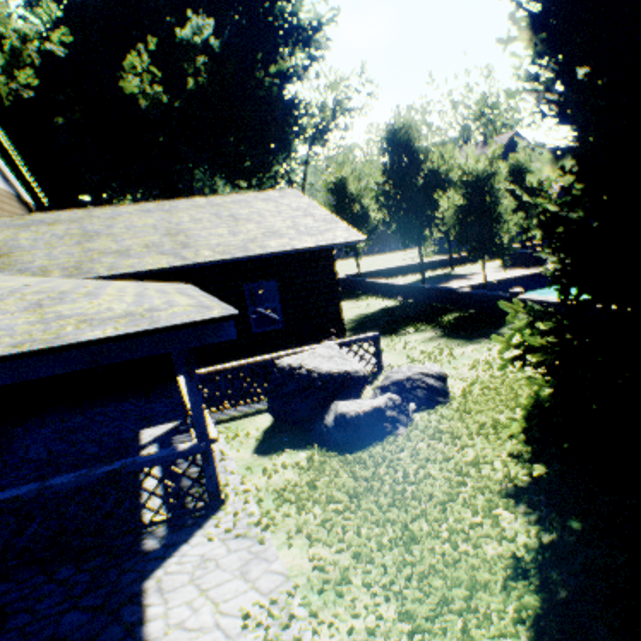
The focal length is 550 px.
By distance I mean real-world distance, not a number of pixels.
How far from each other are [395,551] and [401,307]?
18.7 metres

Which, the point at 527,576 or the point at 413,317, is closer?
the point at 527,576

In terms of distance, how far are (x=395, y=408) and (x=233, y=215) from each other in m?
12.0

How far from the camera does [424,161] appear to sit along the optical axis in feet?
86.7

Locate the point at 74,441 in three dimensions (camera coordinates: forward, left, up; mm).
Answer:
(13217, 5422, -2755)

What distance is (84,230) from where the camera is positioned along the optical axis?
19.0 metres

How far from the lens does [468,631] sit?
195 inches

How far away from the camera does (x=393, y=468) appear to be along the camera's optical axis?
335 inches

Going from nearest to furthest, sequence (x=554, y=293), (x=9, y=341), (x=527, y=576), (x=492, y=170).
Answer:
(x=527, y=576) → (x=9, y=341) → (x=492, y=170) → (x=554, y=293)

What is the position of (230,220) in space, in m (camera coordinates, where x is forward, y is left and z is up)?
(19.60, 2.95, 3.41)

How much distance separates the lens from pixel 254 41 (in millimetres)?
51965

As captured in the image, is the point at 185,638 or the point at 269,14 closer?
the point at 185,638

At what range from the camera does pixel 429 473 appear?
8.26 m

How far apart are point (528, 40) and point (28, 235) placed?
16.3m

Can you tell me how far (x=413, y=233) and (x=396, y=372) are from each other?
15772 mm

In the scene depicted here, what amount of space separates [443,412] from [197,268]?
9589 mm

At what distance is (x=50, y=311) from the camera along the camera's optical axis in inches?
334

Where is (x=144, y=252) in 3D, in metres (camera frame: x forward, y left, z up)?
(16.75, 4.91, 1.91)

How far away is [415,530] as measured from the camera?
22.4 ft

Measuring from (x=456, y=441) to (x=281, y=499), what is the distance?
3.19m

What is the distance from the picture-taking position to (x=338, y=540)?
698 centimetres

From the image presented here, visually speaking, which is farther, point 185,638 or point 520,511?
point 520,511

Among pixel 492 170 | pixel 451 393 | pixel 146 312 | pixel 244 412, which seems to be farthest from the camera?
pixel 492 170
